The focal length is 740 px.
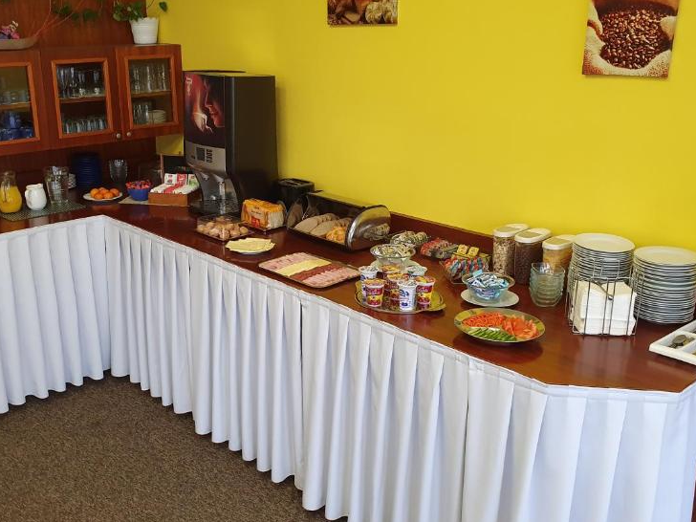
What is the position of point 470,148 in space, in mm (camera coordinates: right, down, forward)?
(417, -383, 2576)

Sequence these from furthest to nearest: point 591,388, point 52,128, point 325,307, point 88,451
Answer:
point 52,128
point 88,451
point 325,307
point 591,388

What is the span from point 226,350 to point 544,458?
1.27 meters

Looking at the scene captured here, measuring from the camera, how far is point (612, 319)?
1993 mm

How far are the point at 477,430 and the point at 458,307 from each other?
446mm

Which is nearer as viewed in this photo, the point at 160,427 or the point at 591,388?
the point at 591,388

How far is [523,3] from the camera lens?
232 centimetres

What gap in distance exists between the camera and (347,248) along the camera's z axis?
268 cm

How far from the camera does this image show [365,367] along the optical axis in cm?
212

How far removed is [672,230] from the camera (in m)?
2.18

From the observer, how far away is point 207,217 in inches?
117

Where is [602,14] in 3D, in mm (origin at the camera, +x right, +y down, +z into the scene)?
(714, -692, 2153)

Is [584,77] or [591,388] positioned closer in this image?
[591,388]

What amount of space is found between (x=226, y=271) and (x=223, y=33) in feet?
4.64

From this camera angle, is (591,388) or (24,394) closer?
(591,388)

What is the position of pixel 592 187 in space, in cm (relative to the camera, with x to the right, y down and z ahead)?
(74, -22, 231)

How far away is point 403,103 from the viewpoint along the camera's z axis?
108 inches

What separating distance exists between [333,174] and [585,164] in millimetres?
1121

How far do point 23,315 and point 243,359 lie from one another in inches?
41.5

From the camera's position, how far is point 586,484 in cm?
176

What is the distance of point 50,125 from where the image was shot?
128 inches

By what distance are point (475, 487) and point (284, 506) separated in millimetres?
800

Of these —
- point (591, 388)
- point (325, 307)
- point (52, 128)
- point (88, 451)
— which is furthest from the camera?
point (52, 128)
